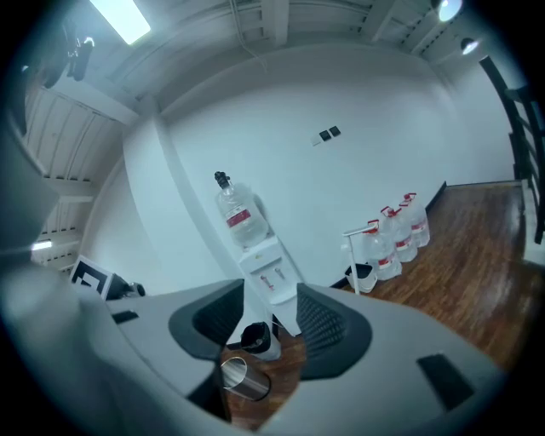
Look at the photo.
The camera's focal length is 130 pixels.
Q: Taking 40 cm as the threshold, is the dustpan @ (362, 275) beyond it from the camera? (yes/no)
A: yes
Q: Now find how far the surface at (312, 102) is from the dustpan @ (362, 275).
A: 168.8 cm
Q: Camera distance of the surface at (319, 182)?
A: 104.1 cm
